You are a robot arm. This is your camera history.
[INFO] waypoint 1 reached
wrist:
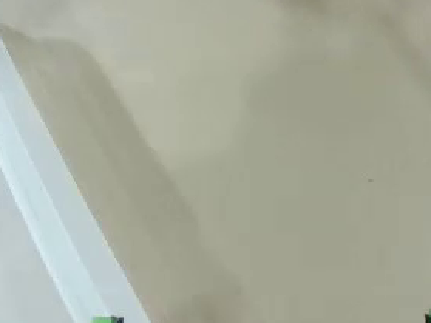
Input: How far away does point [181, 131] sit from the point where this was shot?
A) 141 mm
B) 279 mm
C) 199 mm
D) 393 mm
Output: B) 279 mm
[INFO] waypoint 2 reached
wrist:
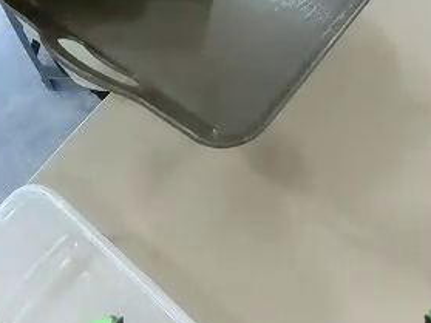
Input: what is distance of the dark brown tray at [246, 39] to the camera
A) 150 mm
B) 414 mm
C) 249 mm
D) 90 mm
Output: B) 414 mm
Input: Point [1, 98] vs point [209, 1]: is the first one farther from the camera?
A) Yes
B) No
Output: A) Yes
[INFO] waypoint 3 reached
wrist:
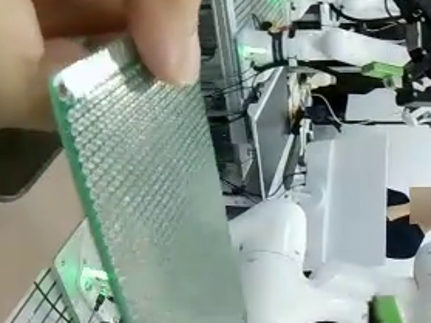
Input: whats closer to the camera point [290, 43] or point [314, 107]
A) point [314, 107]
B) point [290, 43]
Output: B) point [290, 43]
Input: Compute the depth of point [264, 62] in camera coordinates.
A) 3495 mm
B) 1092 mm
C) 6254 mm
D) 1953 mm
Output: D) 1953 mm
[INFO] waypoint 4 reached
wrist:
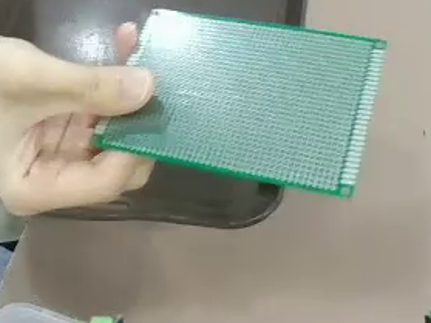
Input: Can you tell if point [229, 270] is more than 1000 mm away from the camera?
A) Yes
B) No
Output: B) No
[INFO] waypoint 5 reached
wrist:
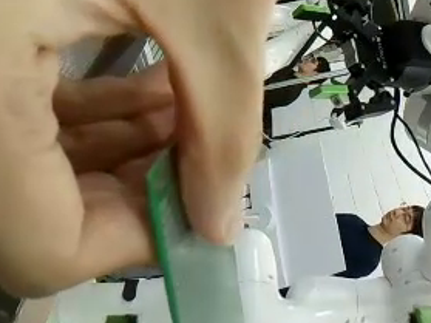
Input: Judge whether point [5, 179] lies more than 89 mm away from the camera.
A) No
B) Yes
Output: B) Yes
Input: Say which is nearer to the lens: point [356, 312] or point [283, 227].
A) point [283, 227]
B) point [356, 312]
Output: B) point [356, 312]
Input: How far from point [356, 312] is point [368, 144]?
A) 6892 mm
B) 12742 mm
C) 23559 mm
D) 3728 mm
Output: D) 3728 mm
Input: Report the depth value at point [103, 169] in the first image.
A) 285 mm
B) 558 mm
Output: A) 285 mm
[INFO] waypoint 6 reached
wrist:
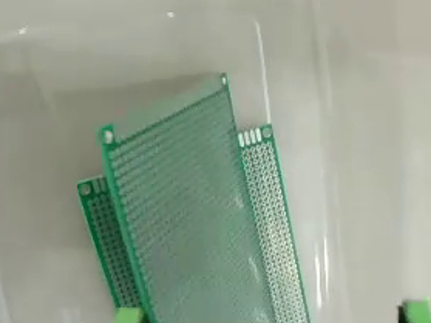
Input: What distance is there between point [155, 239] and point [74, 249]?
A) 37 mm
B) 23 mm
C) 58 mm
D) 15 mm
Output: A) 37 mm
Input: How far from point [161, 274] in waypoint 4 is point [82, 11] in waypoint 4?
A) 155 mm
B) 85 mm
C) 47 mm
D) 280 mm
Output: D) 280 mm
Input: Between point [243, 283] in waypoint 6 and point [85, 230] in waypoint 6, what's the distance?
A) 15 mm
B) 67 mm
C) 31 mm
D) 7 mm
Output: B) 67 mm
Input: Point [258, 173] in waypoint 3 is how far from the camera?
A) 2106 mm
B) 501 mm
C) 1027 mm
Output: A) 2106 mm
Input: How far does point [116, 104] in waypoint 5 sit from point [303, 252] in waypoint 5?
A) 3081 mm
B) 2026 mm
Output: B) 2026 mm
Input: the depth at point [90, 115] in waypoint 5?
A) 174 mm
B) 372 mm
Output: A) 174 mm
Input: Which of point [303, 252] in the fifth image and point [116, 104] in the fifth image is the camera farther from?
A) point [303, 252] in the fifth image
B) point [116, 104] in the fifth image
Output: A) point [303, 252] in the fifth image
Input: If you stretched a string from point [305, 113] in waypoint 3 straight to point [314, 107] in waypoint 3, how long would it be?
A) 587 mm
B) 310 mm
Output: B) 310 mm
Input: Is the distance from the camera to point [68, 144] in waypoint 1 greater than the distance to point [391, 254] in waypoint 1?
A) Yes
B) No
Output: A) Yes
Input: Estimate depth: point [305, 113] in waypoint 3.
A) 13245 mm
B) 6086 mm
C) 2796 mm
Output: C) 2796 mm
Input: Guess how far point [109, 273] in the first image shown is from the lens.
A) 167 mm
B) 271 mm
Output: B) 271 mm
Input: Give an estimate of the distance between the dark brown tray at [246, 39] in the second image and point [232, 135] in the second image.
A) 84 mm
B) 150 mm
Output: A) 84 mm
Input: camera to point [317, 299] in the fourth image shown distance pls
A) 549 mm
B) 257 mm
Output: A) 549 mm
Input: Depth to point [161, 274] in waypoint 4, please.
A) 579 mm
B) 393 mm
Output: A) 579 mm
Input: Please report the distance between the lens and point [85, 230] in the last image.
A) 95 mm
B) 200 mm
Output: B) 200 mm
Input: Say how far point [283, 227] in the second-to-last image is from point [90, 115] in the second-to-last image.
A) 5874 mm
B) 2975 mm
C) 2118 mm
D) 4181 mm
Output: C) 2118 mm
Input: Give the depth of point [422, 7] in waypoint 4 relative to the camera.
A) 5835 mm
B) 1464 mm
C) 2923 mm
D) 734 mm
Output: D) 734 mm
